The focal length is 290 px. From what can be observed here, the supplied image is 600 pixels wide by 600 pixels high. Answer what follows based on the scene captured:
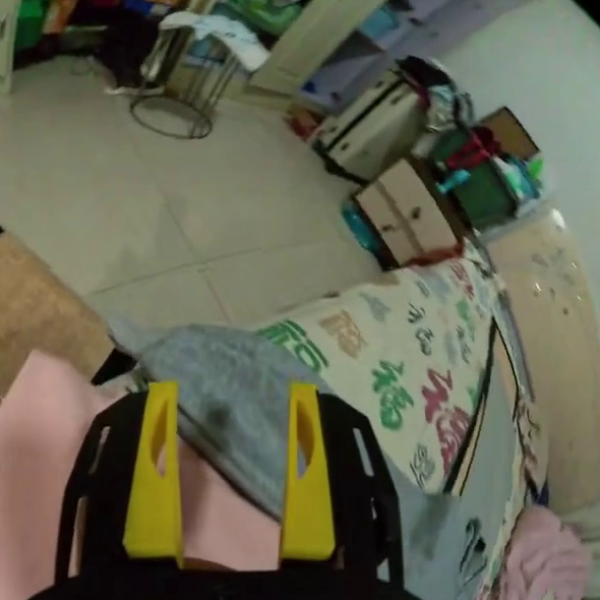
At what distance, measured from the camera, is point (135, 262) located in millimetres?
947

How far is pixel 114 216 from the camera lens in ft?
3.212

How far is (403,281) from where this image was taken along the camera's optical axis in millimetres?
837

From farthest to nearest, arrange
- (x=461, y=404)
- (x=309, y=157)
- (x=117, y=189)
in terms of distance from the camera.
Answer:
(x=309, y=157), (x=117, y=189), (x=461, y=404)

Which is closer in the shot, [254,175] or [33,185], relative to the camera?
[33,185]

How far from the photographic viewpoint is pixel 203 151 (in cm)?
151.8

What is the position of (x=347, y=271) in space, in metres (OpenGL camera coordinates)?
(0.291, 0.181, -1.787)

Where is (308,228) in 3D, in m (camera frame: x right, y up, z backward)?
(0.061, 0.430, -1.739)

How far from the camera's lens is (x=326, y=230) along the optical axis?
1868 mm

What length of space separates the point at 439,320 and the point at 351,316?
1.530 ft

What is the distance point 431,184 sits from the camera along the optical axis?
176.6 cm

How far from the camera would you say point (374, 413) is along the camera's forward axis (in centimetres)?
46.8

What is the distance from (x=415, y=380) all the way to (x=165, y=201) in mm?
1187

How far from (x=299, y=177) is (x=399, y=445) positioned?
1.904 metres

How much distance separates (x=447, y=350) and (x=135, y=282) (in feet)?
3.458

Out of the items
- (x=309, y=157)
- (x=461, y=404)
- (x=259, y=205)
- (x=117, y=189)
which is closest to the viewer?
(x=461, y=404)

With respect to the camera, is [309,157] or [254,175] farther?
[309,157]

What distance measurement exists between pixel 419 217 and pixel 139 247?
1580 mm

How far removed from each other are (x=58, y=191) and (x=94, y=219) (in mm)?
228

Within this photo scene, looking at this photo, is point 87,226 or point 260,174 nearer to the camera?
point 87,226

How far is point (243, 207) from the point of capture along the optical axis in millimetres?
1464

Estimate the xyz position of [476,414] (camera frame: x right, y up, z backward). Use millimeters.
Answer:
(569, -309, -772)

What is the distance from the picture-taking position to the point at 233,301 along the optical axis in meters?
1.140
